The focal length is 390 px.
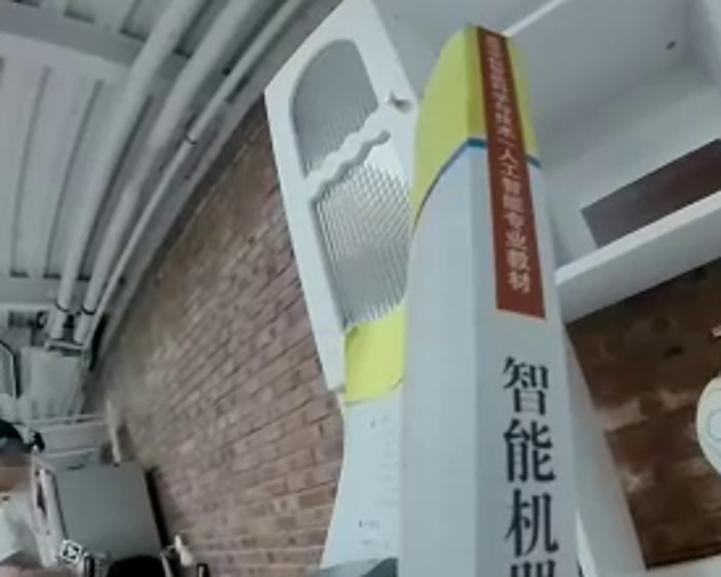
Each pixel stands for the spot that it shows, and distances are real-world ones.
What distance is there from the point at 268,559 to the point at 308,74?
4.968 feet

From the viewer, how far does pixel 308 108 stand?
2.454 feet

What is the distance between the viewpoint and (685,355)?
50.2cm

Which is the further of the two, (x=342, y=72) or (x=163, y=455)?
(x=163, y=455)

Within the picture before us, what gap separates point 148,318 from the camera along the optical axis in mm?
2288

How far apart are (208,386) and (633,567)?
1.623 m

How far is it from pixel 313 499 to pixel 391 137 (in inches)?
40.48

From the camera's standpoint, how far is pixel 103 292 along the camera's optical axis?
2397 mm

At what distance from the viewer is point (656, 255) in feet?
1.229

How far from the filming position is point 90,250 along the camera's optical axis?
7.722 ft

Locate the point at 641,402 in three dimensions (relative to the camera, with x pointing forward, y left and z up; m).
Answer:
(0.540, -0.468, -0.181)

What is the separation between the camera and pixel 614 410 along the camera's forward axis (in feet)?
1.870

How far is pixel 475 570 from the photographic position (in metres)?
0.056

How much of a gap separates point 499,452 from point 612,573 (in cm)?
48.0

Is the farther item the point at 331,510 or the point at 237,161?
the point at 237,161

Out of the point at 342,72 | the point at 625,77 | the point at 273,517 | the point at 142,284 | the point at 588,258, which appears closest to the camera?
the point at 588,258

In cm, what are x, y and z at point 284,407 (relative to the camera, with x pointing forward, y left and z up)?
(124.1, 25.1, -37.4)

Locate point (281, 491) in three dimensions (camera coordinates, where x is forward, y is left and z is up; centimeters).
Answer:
(122.4, 28.3, -66.4)

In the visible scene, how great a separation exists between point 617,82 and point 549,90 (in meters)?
0.128

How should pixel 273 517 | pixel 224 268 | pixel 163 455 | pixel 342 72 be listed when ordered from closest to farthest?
pixel 342 72 → pixel 273 517 → pixel 224 268 → pixel 163 455

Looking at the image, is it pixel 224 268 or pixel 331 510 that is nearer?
pixel 331 510

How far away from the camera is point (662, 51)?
0.487 meters

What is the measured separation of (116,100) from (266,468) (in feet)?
5.841
